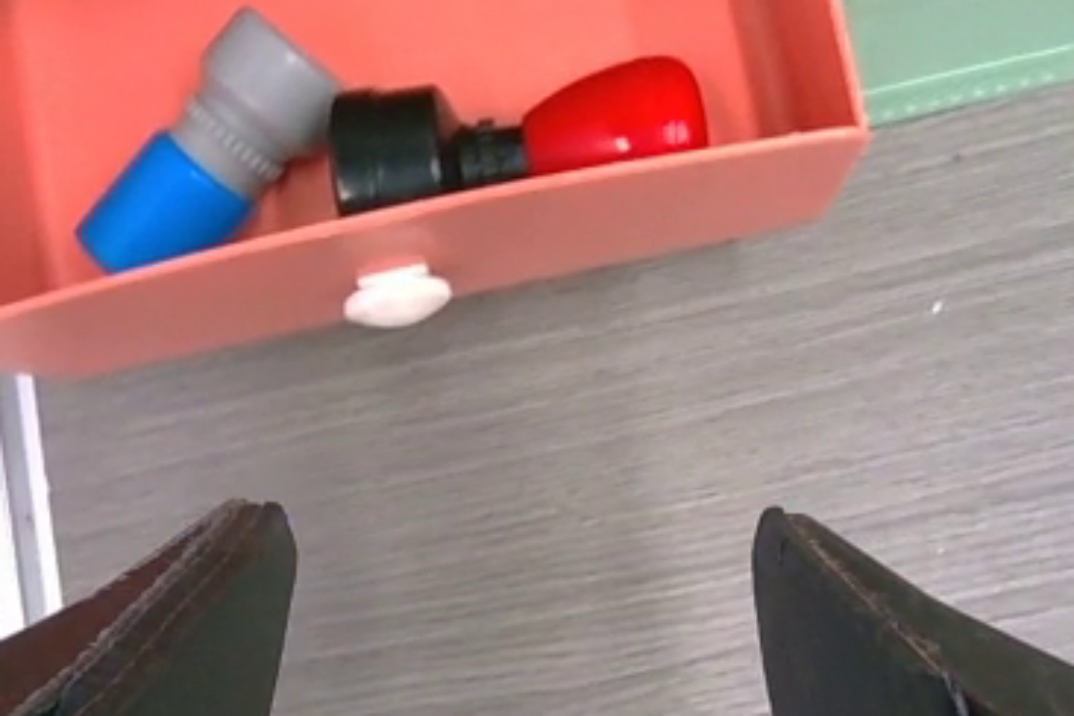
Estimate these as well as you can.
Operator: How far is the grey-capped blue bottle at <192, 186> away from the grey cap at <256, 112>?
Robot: 21 millimeters.
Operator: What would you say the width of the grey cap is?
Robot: 28 millimeters.
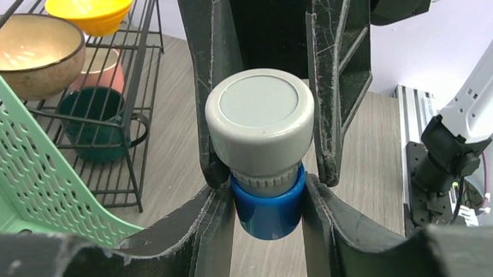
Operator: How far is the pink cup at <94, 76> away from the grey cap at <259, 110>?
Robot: 491 millimeters.
